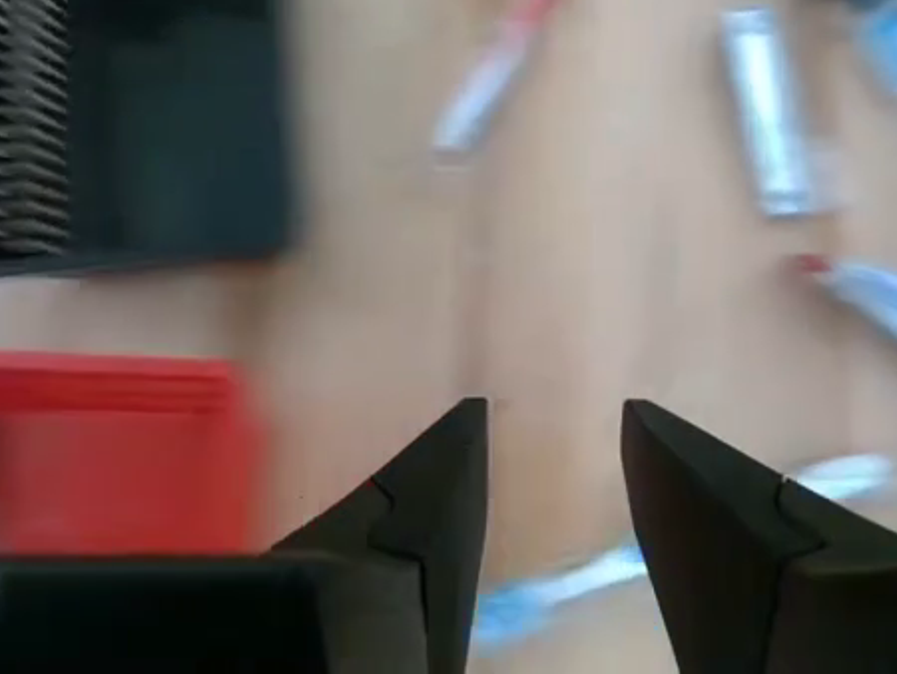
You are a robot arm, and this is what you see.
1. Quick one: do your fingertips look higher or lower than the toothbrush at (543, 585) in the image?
higher
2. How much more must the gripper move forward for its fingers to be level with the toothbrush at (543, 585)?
7.5 cm
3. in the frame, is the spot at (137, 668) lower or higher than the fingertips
lower
